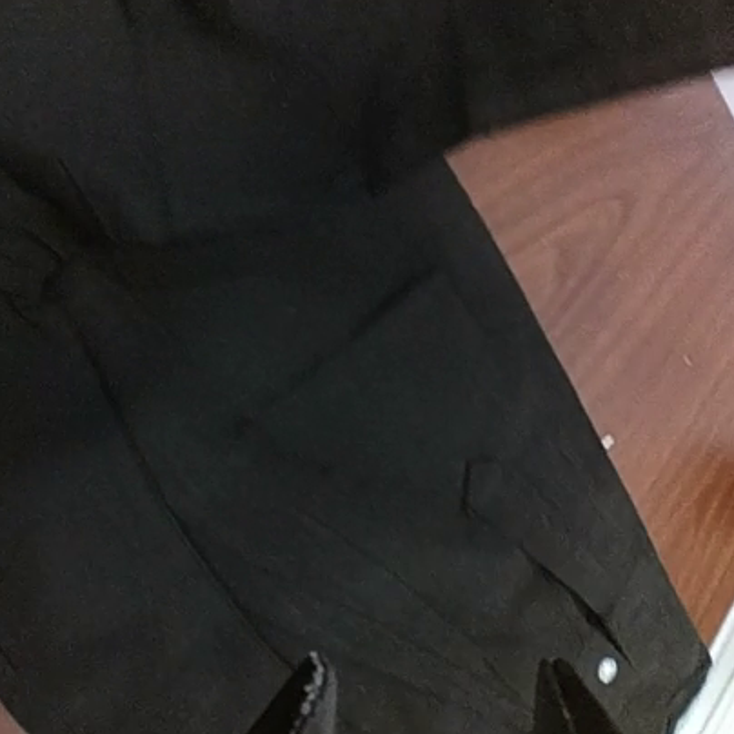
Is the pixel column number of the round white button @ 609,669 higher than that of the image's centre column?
yes

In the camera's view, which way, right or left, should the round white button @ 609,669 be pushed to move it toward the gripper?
left

